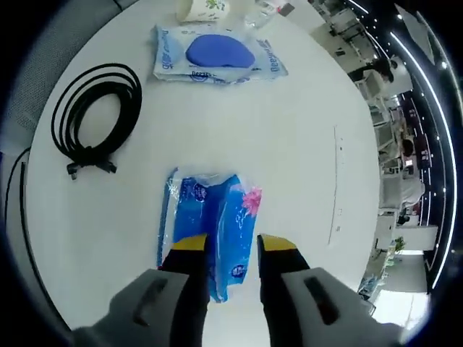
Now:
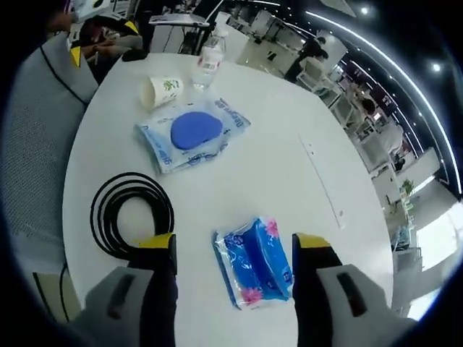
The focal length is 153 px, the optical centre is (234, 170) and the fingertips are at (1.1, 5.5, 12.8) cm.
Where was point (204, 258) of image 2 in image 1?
[148, 192]
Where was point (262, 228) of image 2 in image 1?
[239, 193]
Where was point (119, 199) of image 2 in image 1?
[97, 93]
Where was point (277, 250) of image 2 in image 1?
[244, 234]
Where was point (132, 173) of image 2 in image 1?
[121, 66]
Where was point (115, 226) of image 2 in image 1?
[78, 122]
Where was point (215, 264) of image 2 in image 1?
[157, 203]
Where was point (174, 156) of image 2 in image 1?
[179, 64]
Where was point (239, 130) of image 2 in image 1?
[271, 75]
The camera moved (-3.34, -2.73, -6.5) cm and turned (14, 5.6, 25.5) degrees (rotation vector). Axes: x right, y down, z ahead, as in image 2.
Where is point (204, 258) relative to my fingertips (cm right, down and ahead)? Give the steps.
Same point in image 1: (148, 192)
Lens distortion: large, but it has little effect on this depth
Corrected for the turn = (148, 192) rotated by (-14, -5.6, -25.5) degrees = (147, 280)
Shift in x = 147 − 204 = -57 px
Pixels from centre = 147 − 234 = -87 px
Depth = (focal length × move right − pixels from centre × move ahead) ÷ shift = (153 × (-3.34) − (-87) × (-6.5)) ÷ (-57) = (-511.02 − 565.5) ÷ (-57) = -1076.52 ÷ (-57) = 18.9 cm
Right of the camera ≈ -4.2 cm
Down from the camera ≈ 12.6 cm
From the fingertips = (right, down, depth) − fingertips = (-4.2, 12.6, 18.9) − (1.1, 5.5, 12.8) = (-5.3, 7.1, 6.1) cm
Between the fingers? no
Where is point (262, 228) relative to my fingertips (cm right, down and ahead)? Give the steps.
Same point in image 1: (239, 193)
Lens distortion: too large to triangulate
Depth ≈ 19.6 cm
Right of the camera ≈ 4.0 cm
Down from the camera ≈ 7.9 cm
From the fingertips = (right, down, depth) − fingertips = (4.0, 7.9, 19.6) − (1.1, 5.5, 12.8) = (2.9, 2.4, 6.8) cm
Between the fingers? no
